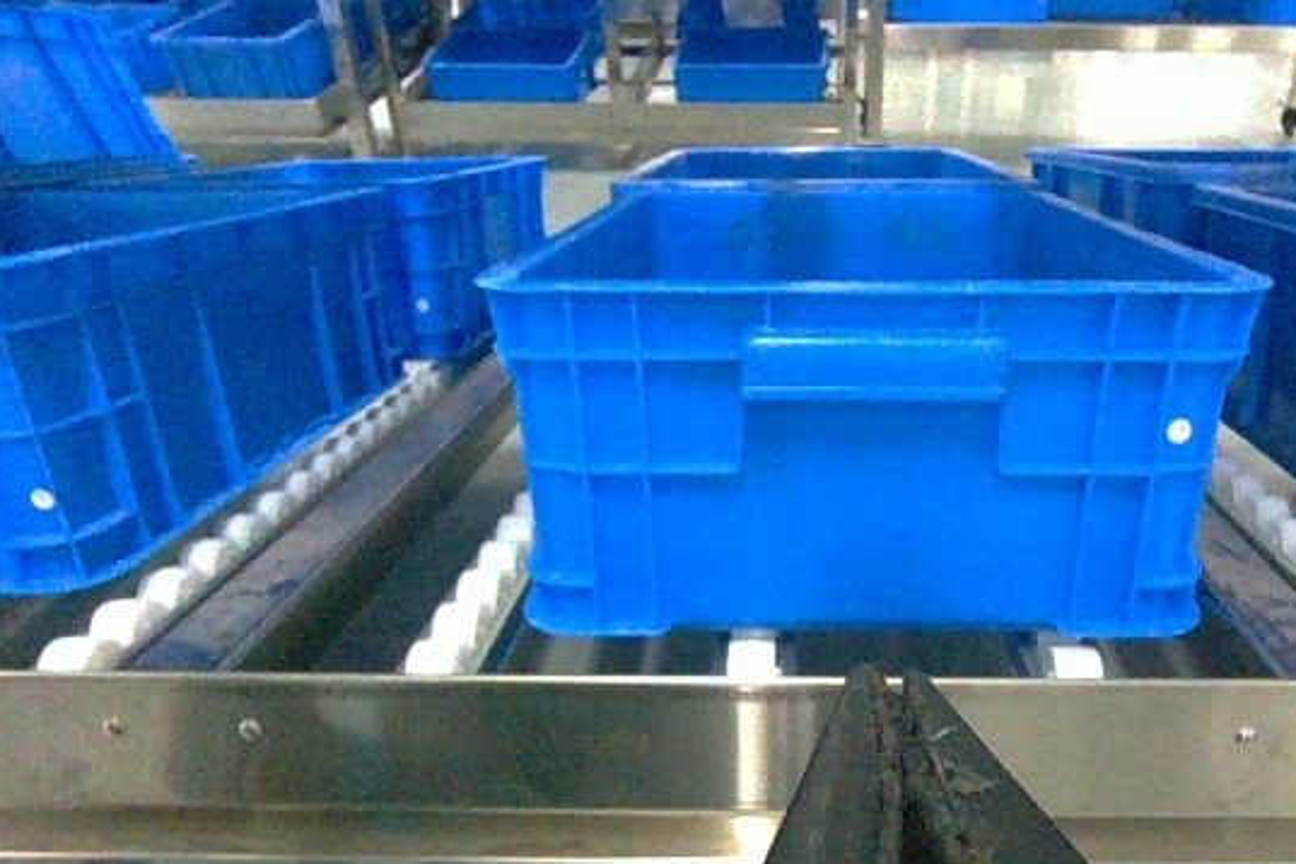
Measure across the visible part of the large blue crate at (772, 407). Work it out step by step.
True span: about 28.9 cm
Edges: (520, 407), (1219, 407)
Apparent span = 1219 - 520 = 699 px
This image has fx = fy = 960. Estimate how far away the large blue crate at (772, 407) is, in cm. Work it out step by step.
Depth = focal length * true span / apparent span = 960 * 28.9 / 699 = 39.7 cm
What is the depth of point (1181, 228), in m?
0.809
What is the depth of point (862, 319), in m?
0.376
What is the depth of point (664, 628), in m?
0.441
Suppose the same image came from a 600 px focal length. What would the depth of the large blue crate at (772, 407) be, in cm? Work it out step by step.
Depth = focal length * true span / apparent span = 600 * 28.9 / 699 = 24.8 cm
